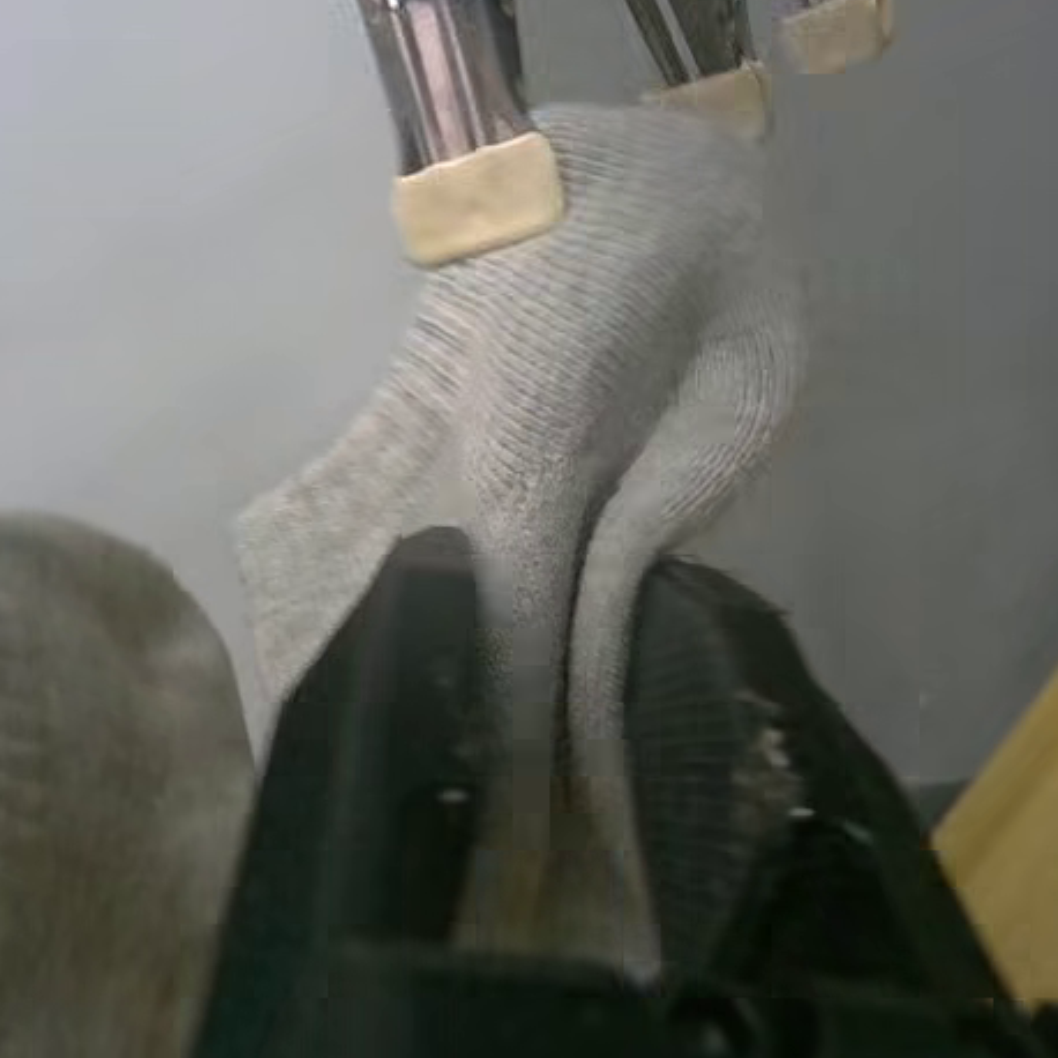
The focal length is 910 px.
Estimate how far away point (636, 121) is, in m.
0.105
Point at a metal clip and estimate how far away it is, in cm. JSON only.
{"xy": [442, 19], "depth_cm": 9.7}
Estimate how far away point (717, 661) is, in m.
0.076
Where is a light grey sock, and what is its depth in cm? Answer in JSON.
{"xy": [47, 846], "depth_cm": 10.3}
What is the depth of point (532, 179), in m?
0.099
